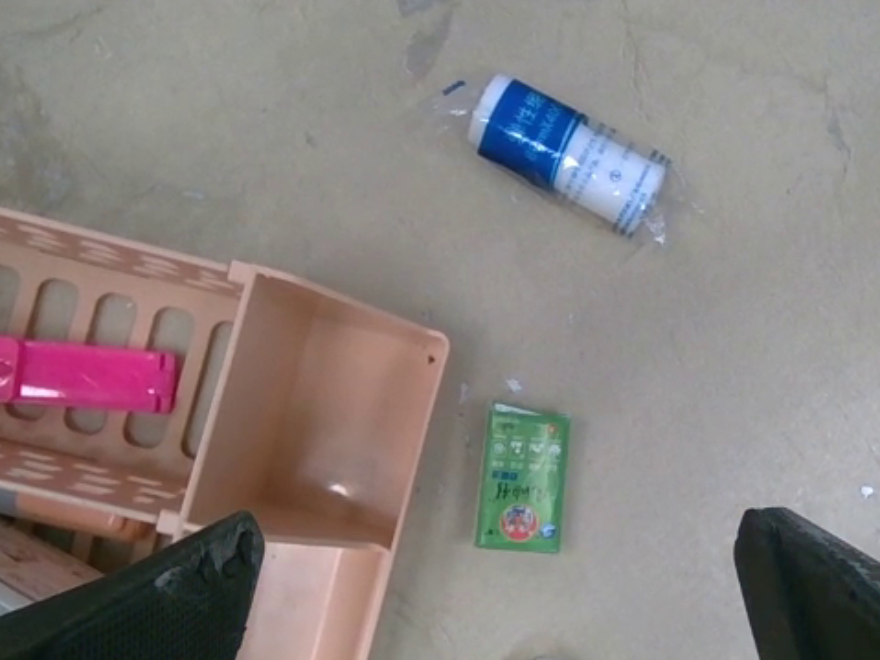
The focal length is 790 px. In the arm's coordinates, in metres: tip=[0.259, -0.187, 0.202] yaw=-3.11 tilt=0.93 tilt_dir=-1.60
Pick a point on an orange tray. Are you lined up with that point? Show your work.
Orange tray: at (315, 423)
Spot straight below the gripper: (501, 495)
Offset right in the image ≈ -0.078 m
Offset up in the image ≈ 0.029 m
Image right, in the arm's axes = (cos(yaw), sin(yaw)) = (cos(-3.11), sin(-3.11)) = (-1.000, -0.032)
Image up, in the arm's axes = (-sin(yaw), cos(yaw)) = (0.032, -1.000)
Move = offset right × image right + offset up × image up = -0.078 × (-1.000, -0.032) + 0.029 × (0.032, -1.000) = (0.079, -0.027) m
Goal = tip + move = (0.259, -0.187) + (0.079, -0.027) = (0.338, -0.214) m
Distance to move = √(0.079² + (-0.027)²) = 0.083 m
Lined up (within 0.02 m)? 0.083 ≥ 0.02, so no
